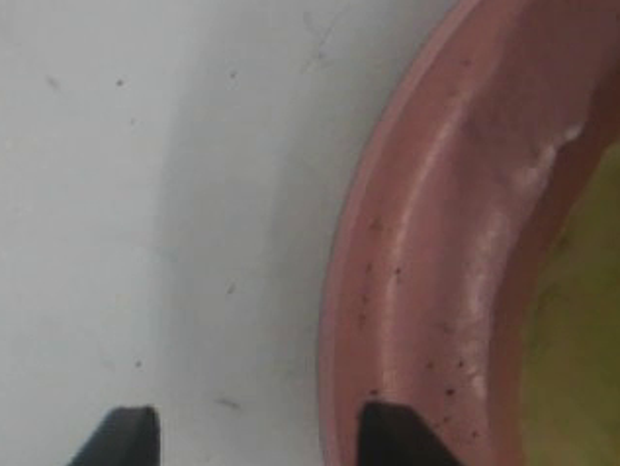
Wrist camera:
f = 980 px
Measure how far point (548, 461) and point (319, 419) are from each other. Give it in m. roughly 0.049 meters
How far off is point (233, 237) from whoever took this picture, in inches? roughly 8.8 inches
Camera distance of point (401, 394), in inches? roughly 8.7 inches
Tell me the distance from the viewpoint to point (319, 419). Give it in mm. roughly 217 millimeters
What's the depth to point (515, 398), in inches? roughly 8.6 inches
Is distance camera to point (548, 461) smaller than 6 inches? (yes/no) no
